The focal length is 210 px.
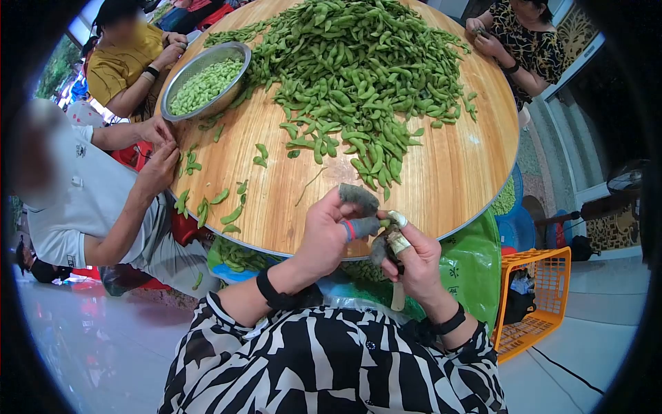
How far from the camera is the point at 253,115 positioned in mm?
388

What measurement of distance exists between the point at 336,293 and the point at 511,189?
94.2 centimetres

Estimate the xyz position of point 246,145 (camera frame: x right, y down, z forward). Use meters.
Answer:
(-0.173, -0.140, 0.379)

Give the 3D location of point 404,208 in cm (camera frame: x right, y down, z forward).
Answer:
(12.5, -1.3, 35.7)

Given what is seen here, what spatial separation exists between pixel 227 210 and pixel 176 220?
1.778 ft

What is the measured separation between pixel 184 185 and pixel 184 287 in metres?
0.380

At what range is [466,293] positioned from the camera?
44.0 cm

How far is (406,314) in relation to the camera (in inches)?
13.63

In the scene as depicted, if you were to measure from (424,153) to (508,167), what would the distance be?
23.8 centimetres

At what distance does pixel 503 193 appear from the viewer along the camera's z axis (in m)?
0.715

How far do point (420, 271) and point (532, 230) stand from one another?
1.206m

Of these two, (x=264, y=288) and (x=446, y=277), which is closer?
(x=264, y=288)

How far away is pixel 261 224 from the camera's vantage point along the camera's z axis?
0.354m

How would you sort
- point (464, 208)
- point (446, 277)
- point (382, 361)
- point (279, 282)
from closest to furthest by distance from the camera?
1. point (382, 361)
2. point (279, 282)
3. point (464, 208)
4. point (446, 277)

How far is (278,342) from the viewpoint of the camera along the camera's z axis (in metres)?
0.200

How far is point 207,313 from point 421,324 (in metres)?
0.340

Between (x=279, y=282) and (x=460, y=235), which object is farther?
(x=460, y=235)

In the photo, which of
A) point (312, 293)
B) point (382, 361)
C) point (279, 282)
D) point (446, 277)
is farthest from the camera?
point (446, 277)

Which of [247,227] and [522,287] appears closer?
[247,227]

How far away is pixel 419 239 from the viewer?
0.823ft

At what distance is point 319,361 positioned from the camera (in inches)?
6.93

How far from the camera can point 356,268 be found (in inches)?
20.08

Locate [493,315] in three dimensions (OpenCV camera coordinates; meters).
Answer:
(0.414, 0.256, 0.383)
